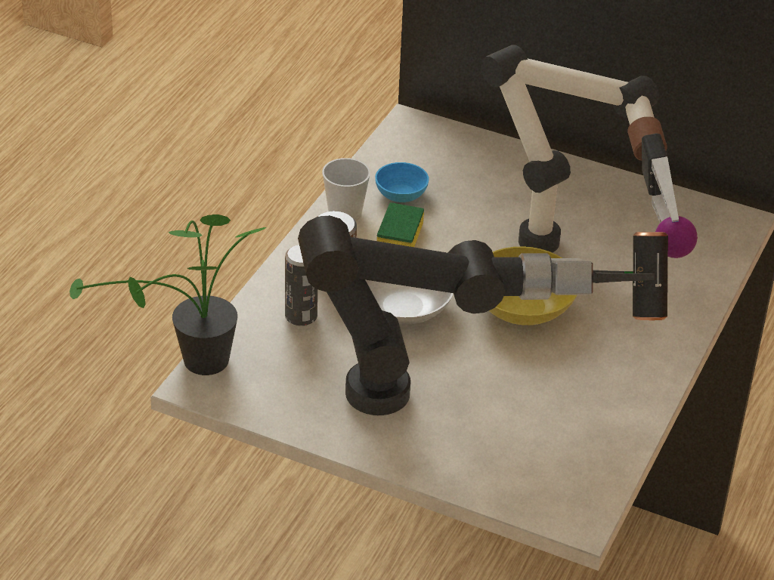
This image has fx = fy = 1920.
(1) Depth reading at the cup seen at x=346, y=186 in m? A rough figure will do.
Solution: 3.3
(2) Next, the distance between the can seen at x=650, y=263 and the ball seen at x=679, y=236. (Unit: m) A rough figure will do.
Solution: 0.1
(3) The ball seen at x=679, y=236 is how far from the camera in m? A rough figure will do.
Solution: 3.0
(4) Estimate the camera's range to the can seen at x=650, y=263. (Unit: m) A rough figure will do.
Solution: 2.9
